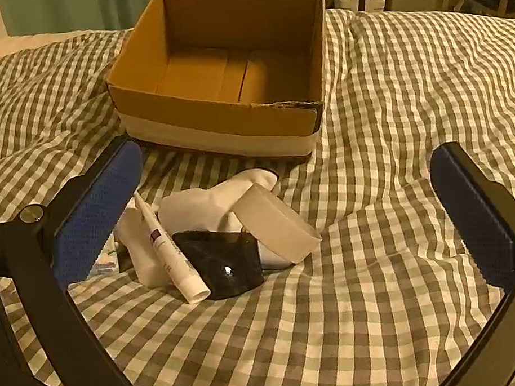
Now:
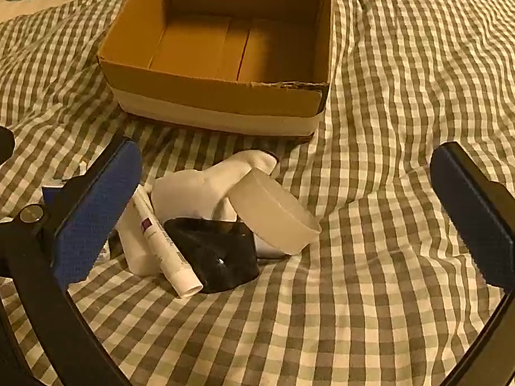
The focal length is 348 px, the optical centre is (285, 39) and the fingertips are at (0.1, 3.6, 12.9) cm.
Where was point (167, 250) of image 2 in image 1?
[175, 258]
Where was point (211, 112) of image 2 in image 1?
[213, 134]
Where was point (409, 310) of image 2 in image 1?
[409, 305]
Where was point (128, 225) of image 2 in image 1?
[136, 236]
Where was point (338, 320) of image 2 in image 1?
[341, 315]
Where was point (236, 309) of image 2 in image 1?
[243, 311]
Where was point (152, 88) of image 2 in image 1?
[157, 113]
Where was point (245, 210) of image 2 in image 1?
[249, 220]
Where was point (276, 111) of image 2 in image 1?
[275, 132]
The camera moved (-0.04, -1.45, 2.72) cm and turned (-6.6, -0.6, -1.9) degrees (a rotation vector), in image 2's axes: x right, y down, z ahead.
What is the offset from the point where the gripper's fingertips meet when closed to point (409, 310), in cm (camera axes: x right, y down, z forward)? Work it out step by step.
In image 1: (409, 305)
Lens distortion: too large to triangulate
Depth ≈ 16.7 cm
Right of the camera ≈ 8.2 cm
Down from the camera ≈ 17.9 cm
From the fingertips = (right, down, depth) - fingertips = (8.2, 17.9, 16.7) - (0.1, 3.6, 12.9) = (8.1, 14.3, 3.8) cm
Would the fingertips close on that exact spot? no
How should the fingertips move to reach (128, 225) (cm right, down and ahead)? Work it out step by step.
In image 1: (136, 236)
Lens distortion: too large to triangulate
Depth ≈ 24.5 cm
Right of the camera ≈ -13.5 cm
Down from the camera ≈ 15.9 cm
From the fingertips = (right, down, depth) - fingertips = (-13.5, 15.9, 24.5) - (0.1, 3.6, 12.9) = (-13.6, 12.3, 11.6) cm
Would the fingertips close on that exact spot? no
